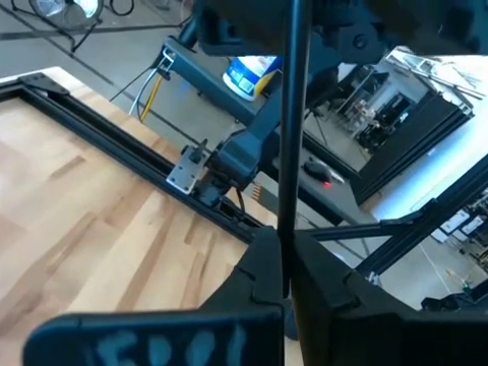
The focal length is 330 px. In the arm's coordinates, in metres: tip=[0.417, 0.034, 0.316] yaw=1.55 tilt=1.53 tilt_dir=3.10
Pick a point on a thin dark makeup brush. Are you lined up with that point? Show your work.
Thin dark makeup brush: pixel (287, 132)
Where the gripper would land, going straight down: below the image
Offset right in the image ~ -0.025 m
Offset up in the image ~ -0.007 m (measured in the arm's xy plane; from this camera angle, the point appears above the landing spot)
Image right, in the arm's axes = (cos(yaw), sin(yaw)) = (cos(1.55), sin(1.55)) = (0.021, 1.000)
Image up, in the arm's axes = (-sin(yaw), cos(yaw)) = (-1.000, 0.021)
Move = offset right * image right + offset up * image up = -0.025 * (0.021, 1.000) + (-0.007) * (-1.000, 0.021) = (0.006, -0.025) m
New position = tip + move = (0.417, 0.034) + (0.006, -0.025) = (0.423, 0.009) m
Length of the move = sqrt(0.006**2 + (-0.025)**2) = 0.026 m
Lined up (within 0.02 m)? 0.026 >= 0.02, so no
